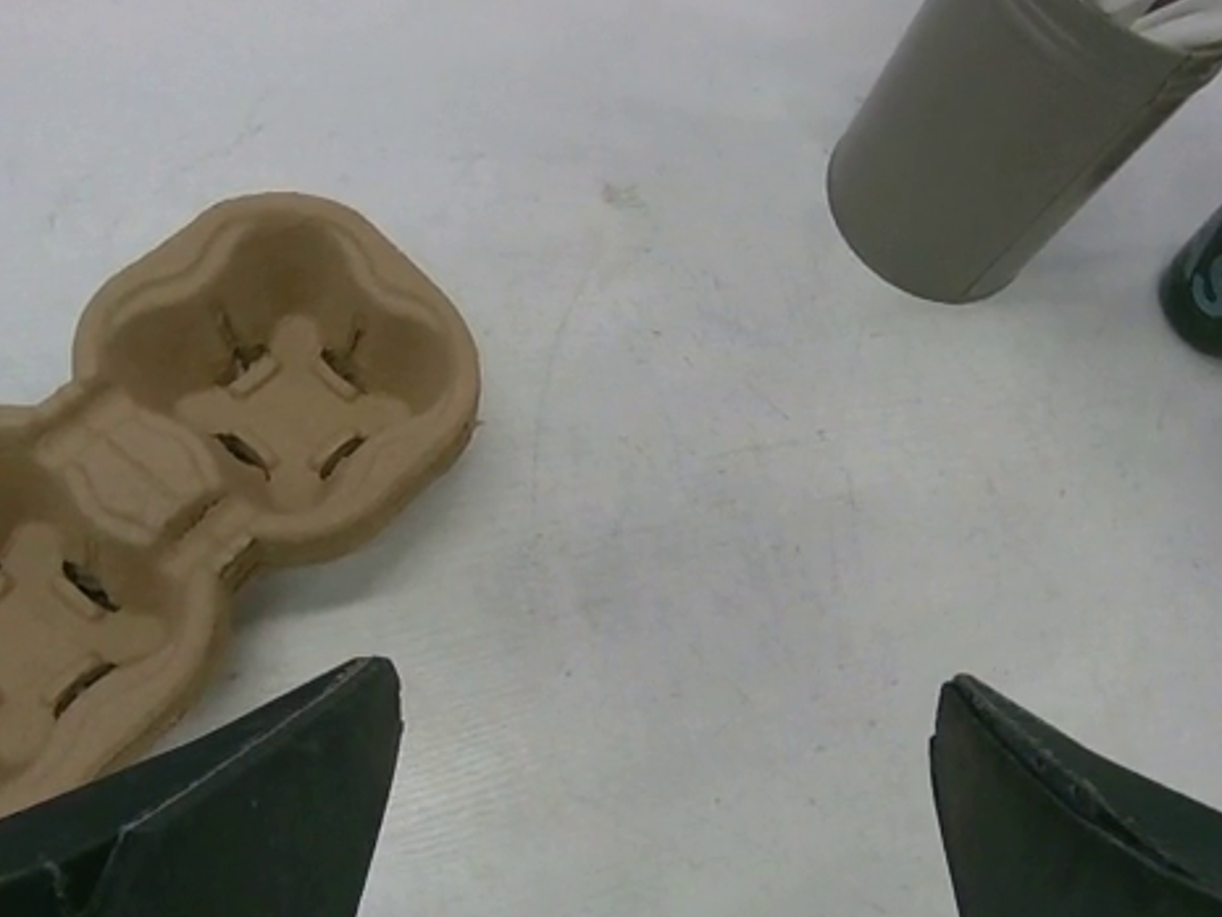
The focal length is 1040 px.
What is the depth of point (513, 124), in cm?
44.3
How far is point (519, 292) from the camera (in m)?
0.419
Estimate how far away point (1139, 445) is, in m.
0.480
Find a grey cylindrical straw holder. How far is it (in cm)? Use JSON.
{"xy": [1013, 98], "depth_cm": 37.0}
